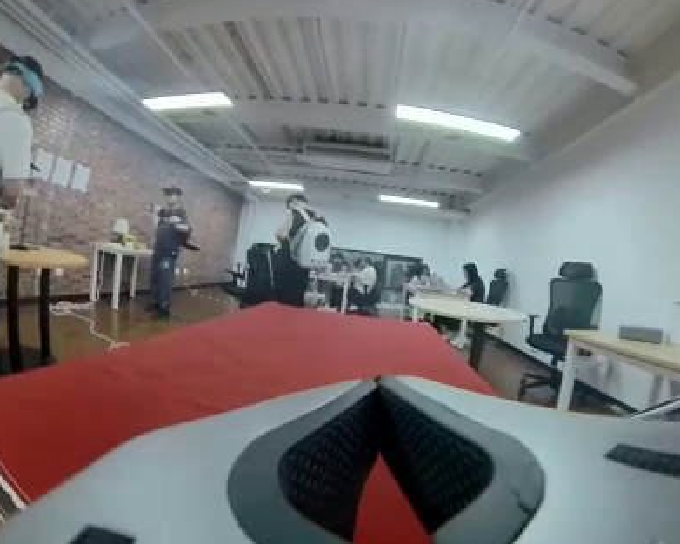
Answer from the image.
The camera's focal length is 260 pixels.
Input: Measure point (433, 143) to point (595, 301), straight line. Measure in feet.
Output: Around 9.9 ft
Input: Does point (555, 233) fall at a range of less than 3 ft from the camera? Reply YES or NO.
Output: NO
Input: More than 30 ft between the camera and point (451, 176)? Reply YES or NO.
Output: NO
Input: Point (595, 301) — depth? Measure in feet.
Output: Around 5.5 ft
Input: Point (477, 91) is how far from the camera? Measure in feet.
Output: Around 7.0 ft
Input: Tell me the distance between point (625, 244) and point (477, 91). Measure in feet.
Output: Around 6.8 ft
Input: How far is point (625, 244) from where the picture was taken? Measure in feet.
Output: Around 4.6 ft
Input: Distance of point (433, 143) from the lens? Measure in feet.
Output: Around 11.4 ft
